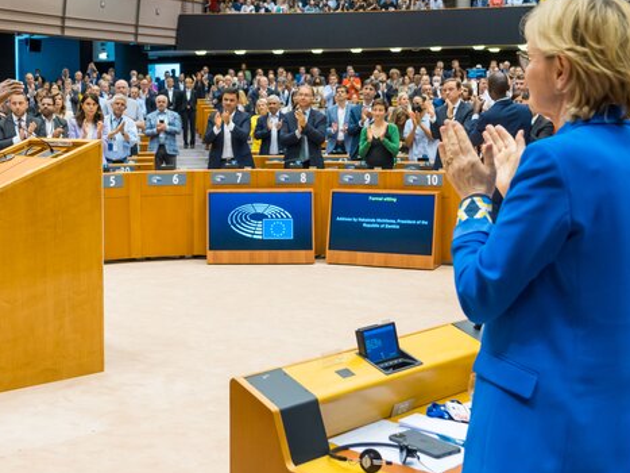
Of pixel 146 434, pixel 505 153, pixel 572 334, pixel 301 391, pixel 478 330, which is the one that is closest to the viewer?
pixel 572 334

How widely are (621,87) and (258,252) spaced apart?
7.76 m

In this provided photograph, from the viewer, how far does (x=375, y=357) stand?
8.53 ft

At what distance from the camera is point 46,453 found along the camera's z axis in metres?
4.04

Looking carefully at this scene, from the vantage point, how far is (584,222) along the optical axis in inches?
62.1

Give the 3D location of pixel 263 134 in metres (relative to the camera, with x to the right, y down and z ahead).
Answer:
(-0.63, -1.24, 11.30)

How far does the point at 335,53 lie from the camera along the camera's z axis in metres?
27.5

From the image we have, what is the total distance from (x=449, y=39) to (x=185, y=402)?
71.9 ft

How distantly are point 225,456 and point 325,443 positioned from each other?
73.8 inches

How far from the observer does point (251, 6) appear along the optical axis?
1037 inches

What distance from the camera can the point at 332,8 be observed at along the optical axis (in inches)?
1022

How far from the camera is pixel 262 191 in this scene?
931cm

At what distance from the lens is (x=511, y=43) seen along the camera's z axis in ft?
81.8

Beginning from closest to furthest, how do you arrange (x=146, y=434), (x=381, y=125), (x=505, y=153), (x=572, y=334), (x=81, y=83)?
(x=572, y=334) → (x=505, y=153) → (x=146, y=434) → (x=381, y=125) → (x=81, y=83)

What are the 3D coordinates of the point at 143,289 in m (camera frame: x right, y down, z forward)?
(-1.46, 0.45, 7.86)

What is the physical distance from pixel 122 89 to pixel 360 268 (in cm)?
451

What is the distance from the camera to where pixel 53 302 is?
505cm

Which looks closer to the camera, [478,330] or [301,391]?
[301,391]

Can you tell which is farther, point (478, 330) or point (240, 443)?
point (478, 330)

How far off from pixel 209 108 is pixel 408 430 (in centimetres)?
1766

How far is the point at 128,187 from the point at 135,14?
16.7 m

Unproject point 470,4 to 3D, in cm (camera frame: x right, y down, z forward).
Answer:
(422, -631, 2565)

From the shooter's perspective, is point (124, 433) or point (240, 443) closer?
point (240, 443)
